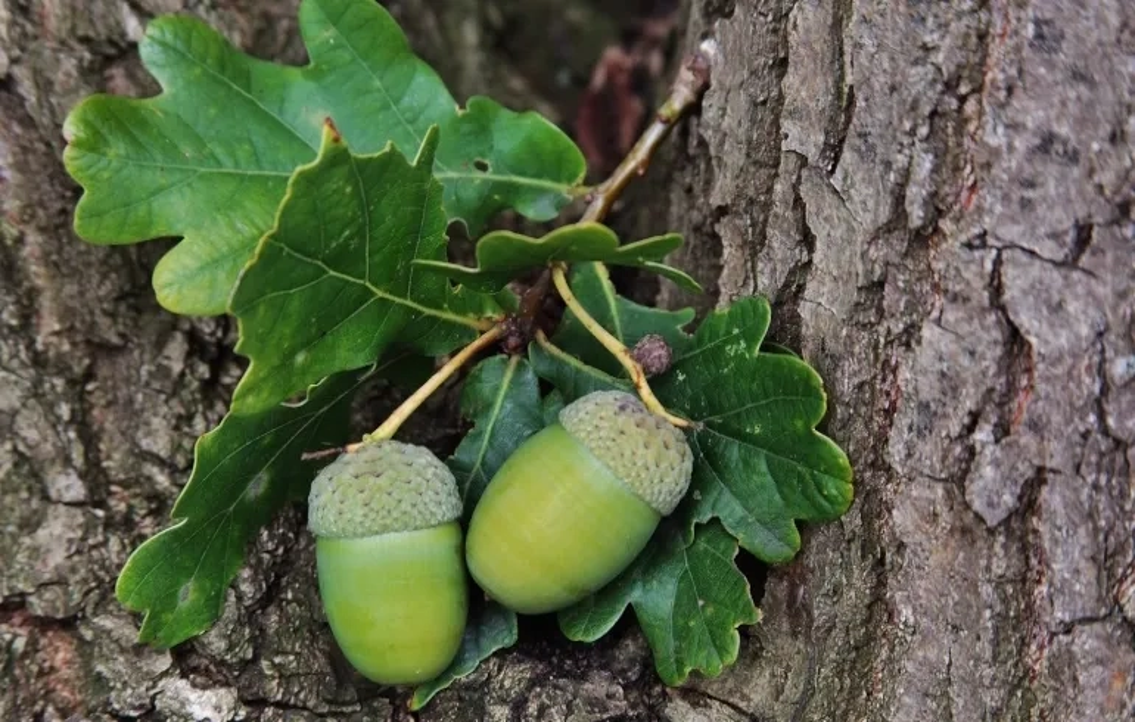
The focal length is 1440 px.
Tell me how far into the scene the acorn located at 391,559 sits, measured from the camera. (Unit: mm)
It's roughly 168 mm from the lens.

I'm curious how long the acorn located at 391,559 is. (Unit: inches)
Looks like 1.1 in.

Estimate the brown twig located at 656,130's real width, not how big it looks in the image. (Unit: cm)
Best guess: 0.3 cm.

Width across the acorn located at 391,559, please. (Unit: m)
It measures about 0.017 m.

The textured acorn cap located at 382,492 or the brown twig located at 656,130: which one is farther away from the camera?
The brown twig is the farther one.

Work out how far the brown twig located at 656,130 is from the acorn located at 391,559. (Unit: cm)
Looks like 7.8 cm.

